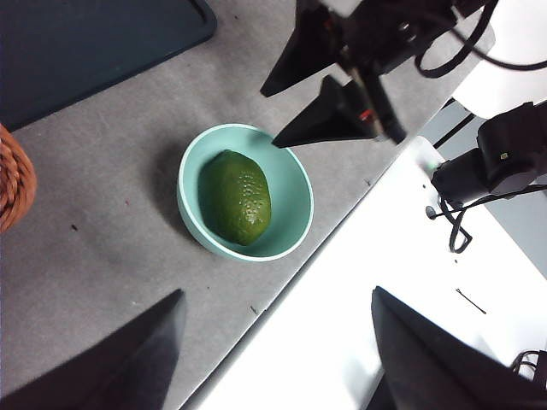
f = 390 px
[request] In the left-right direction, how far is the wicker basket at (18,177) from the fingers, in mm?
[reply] Probably 154 mm to the left.
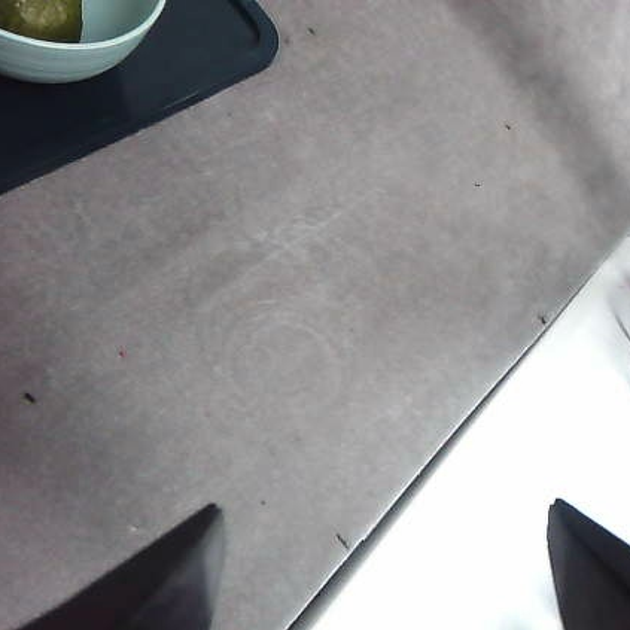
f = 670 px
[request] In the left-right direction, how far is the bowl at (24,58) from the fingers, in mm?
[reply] Probably 166 mm to the left.
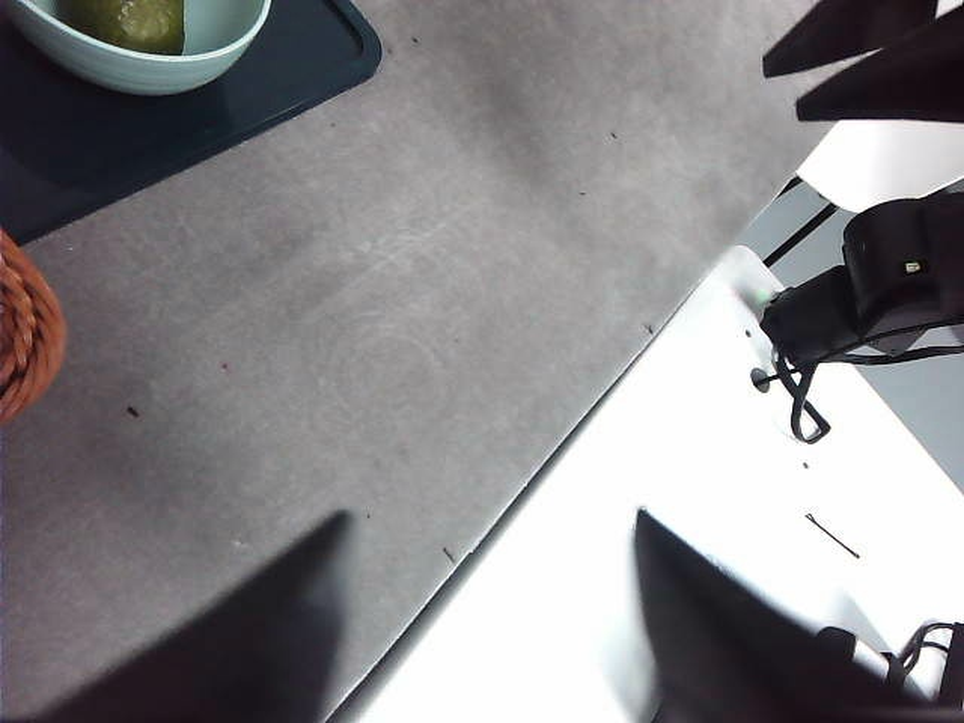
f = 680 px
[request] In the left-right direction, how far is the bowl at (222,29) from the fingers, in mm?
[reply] Probably 141 mm to the left.
